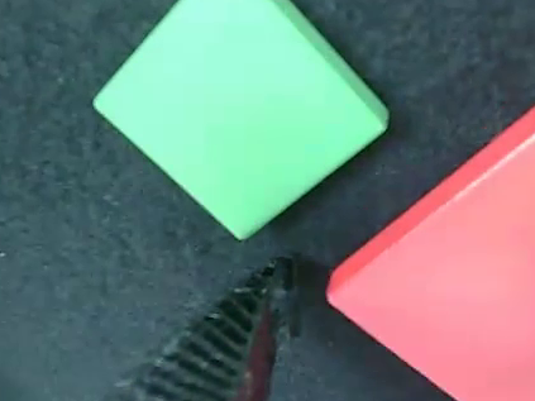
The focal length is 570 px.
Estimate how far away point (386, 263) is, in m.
0.110
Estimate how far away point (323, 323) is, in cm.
13.0
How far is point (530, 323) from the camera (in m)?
0.112
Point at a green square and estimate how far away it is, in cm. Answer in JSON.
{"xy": [240, 108], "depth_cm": 9.4}
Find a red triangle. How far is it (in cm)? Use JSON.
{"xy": [510, 268], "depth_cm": 10.7}
